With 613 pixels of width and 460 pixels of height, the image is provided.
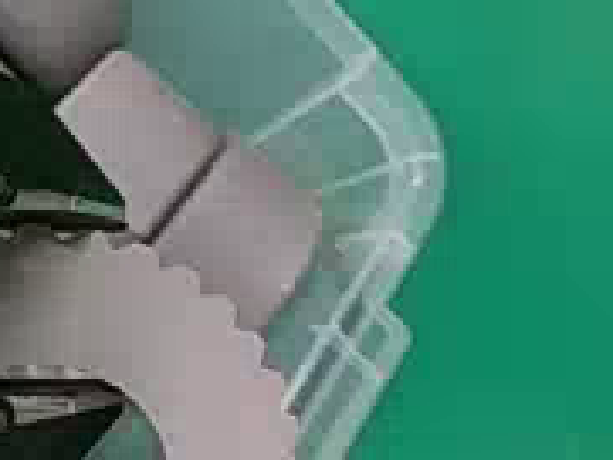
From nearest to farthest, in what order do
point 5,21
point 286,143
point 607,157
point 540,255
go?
point 5,21 → point 286,143 → point 540,255 → point 607,157

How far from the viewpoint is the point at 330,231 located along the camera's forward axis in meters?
0.302

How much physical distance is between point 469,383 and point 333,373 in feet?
0.732

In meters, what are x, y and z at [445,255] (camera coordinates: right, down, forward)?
(0.088, 0.016, 0.453)

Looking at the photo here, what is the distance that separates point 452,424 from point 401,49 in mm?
235

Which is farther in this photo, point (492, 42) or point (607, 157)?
point (607, 157)

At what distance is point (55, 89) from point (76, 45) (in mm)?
19

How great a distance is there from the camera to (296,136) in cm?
31.5

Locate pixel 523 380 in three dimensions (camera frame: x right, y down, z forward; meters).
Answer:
(0.144, 0.100, 0.465)

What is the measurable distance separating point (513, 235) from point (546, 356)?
0.087 metres

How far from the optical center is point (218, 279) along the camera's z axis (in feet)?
0.905

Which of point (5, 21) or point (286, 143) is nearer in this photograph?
point (5, 21)

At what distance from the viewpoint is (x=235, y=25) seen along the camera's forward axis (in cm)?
28.3

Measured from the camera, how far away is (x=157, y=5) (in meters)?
0.295

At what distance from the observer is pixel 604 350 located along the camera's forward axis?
0.506 metres

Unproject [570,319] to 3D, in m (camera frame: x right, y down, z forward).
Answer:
(0.187, 0.063, 0.494)

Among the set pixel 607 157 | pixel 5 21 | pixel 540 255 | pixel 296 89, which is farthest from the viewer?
pixel 607 157

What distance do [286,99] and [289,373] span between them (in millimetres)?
115

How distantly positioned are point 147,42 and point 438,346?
9.42 inches

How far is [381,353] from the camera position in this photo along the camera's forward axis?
0.850 ft

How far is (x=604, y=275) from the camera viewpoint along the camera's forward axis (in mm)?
518

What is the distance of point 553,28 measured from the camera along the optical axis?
1.743 feet

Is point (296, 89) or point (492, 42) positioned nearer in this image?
point (296, 89)
